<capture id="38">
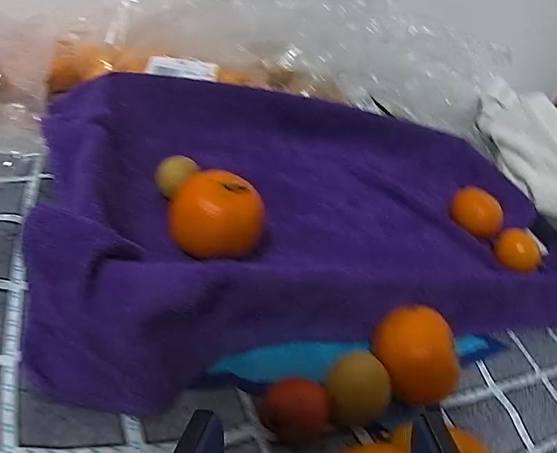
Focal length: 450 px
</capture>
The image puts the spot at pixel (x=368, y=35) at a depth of 17.4 inches.
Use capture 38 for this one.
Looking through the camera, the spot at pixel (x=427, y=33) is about 17.6 inches away.
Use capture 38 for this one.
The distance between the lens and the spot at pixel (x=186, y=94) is 12.0 inches.
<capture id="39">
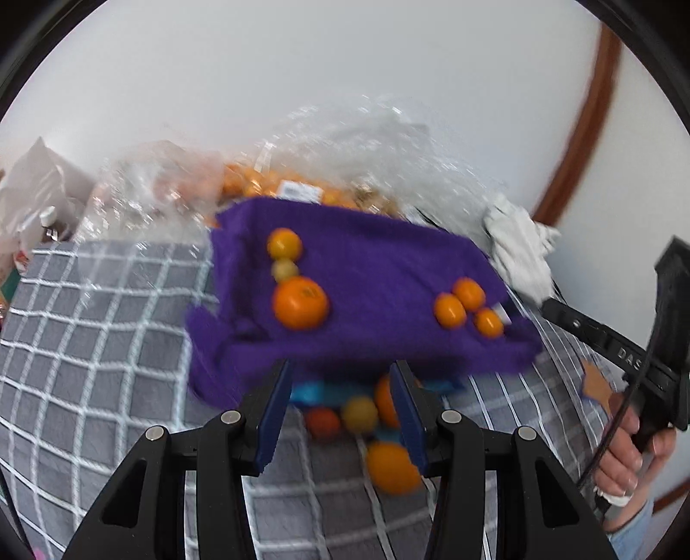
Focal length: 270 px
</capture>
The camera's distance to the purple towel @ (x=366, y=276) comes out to 11.3 inches.
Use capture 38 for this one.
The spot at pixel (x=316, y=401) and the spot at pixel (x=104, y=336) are 2.8 inches apart.
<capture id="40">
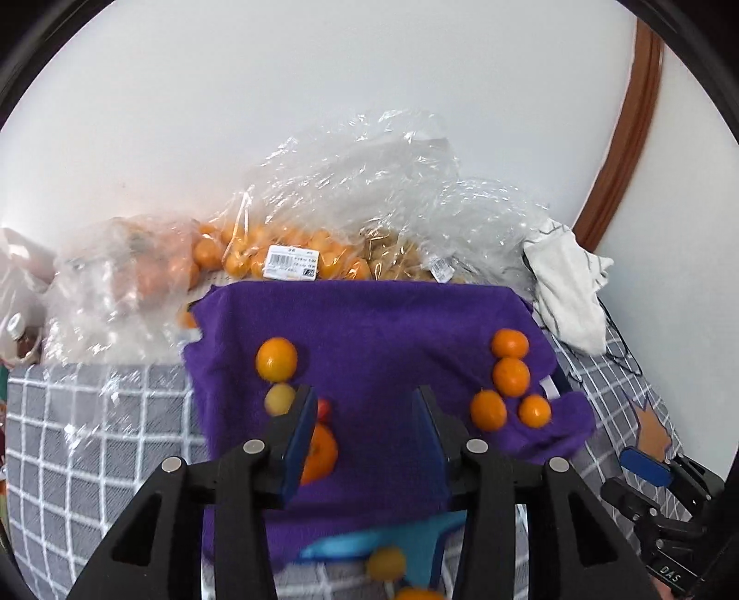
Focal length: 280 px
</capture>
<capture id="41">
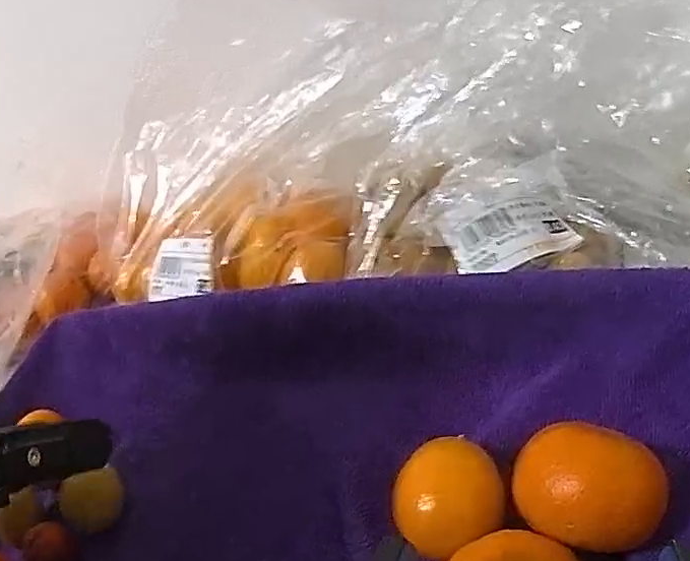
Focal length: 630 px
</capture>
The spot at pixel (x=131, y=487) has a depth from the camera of 9.4 inches.
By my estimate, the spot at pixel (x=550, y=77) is 10.5 inches from the camera.
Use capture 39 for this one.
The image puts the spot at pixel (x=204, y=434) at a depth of 2.5 inches.
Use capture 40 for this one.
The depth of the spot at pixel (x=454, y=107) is 11.6 inches.
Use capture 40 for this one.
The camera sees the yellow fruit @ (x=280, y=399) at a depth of 7.4 inches.
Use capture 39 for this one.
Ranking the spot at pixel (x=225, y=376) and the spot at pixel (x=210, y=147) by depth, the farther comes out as the spot at pixel (x=210, y=147).
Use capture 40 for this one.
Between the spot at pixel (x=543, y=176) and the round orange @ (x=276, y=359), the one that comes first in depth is the round orange @ (x=276, y=359).
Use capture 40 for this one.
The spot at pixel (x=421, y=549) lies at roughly 6.0 inches from the camera.
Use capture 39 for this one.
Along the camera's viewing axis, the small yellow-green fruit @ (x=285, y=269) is 9.1 inches out.
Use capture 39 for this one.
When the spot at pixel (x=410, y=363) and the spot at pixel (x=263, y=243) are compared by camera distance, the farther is the spot at pixel (x=263, y=243).
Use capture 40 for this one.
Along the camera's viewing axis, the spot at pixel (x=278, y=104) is 9.7 inches out.
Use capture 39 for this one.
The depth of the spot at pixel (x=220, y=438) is 2.5 inches.
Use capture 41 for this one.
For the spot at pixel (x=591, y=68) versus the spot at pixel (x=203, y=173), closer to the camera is the spot at pixel (x=591, y=68).
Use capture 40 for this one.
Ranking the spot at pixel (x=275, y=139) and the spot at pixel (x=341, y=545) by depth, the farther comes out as the spot at pixel (x=275, y=139).
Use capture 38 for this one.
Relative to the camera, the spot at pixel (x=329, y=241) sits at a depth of 9.6 inches.
